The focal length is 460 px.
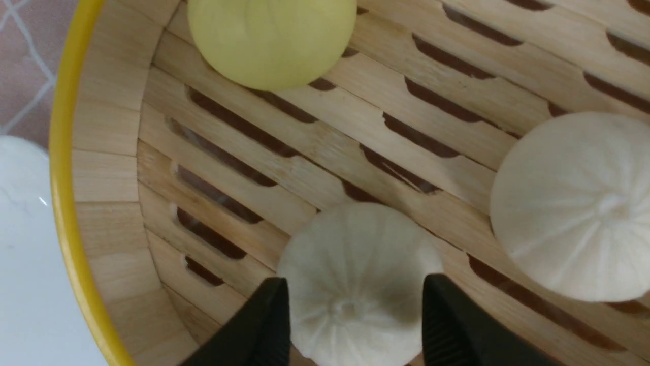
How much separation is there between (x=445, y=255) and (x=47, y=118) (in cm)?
20.7

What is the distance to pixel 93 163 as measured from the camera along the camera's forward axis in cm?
16.6

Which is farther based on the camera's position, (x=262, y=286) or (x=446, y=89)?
(x=446, y=89)

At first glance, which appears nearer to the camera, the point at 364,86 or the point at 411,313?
the point at 411,313

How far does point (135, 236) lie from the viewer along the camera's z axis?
17.5 centimetres

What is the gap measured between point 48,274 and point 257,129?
136mm

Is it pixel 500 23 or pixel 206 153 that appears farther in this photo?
pixel 206 153

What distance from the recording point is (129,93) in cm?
18.1

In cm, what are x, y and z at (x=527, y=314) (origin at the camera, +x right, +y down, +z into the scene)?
(6.1, 3.9, 14.6)

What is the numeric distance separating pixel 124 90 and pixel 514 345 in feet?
0.536

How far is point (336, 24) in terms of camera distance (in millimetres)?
149

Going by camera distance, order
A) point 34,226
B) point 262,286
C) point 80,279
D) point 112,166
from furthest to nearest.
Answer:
point 34,226 > point 112,166 > point 80,279 > point 262,286

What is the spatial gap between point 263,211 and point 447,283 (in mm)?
86

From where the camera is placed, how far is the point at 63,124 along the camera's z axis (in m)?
0.160

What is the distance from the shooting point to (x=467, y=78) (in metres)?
0.153

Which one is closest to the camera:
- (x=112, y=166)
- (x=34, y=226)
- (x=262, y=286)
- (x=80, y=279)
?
(x=262, y=286)

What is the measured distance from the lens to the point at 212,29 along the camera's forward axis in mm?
148

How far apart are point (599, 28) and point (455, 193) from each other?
6.7 cm

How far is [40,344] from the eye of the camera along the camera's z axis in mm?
227

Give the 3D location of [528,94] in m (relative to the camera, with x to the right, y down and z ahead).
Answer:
(0.062, -0.031, 0.148)

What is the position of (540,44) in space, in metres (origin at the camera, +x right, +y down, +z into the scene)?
(0.065, -0.047, 0.148)

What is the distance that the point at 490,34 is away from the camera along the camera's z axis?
152mm

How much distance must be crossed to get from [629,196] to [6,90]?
280 mm
